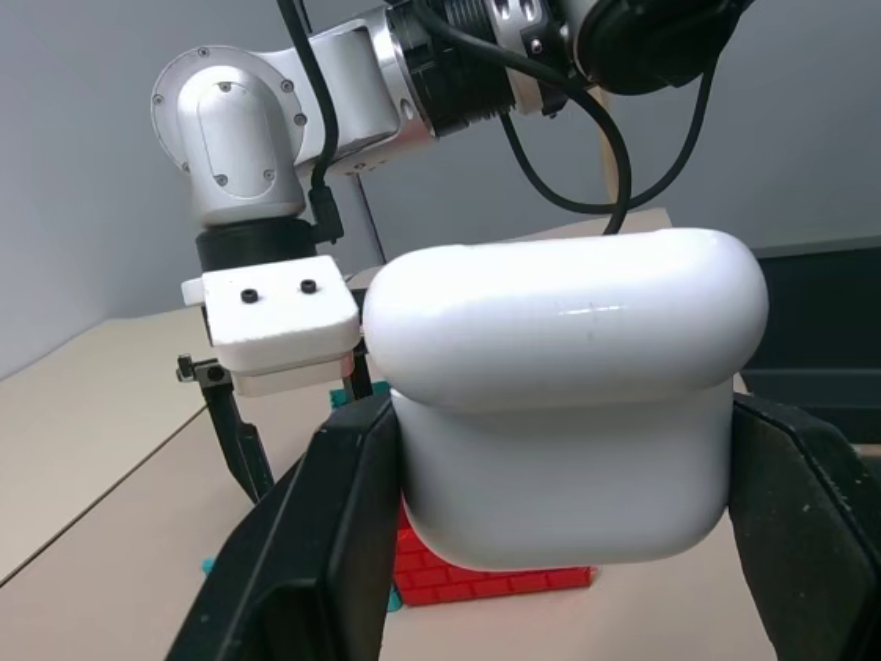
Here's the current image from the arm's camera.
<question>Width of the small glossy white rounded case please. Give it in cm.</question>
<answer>approx. 4.7 cm</answer>
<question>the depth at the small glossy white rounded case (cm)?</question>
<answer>approx. 7.6 cm</answer>
